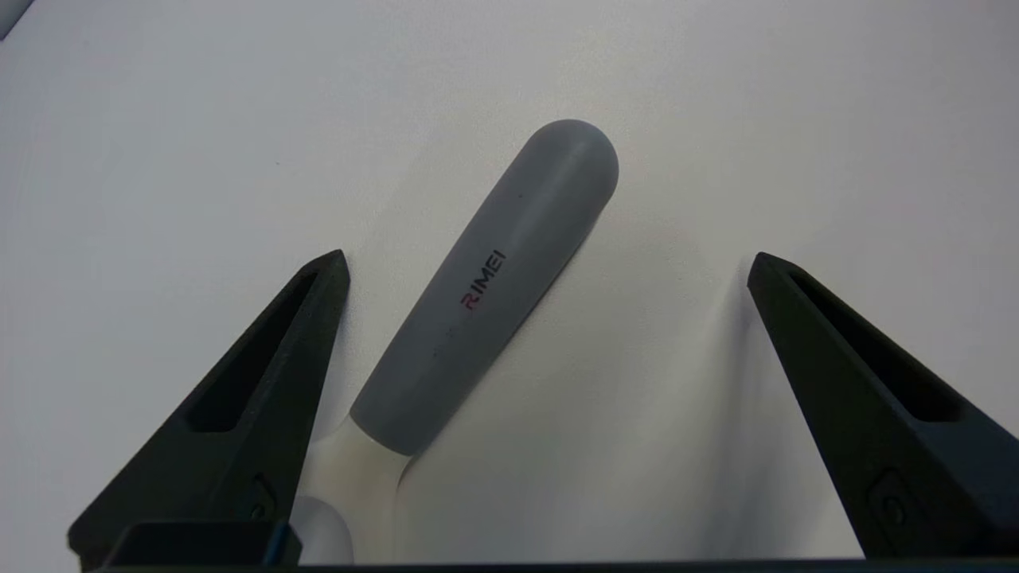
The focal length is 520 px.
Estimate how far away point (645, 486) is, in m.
0.13
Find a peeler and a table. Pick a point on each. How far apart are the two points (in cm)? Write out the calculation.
Peeler: pixel (486, 295), depth ≈ 11.4 cm
Table: pixel (716, 119), depth ≈ 14.7 cm
Difference across the image ≈ 8.2 cm
Depth difference = 14.7 - 11.4 = 3.3 cm
Straight-line distance = √(difference across the image² + depth difference²) = √(8.2² + 3.3²) = 8.8 cm
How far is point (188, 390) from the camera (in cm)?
12.7
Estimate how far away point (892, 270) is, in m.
0.14
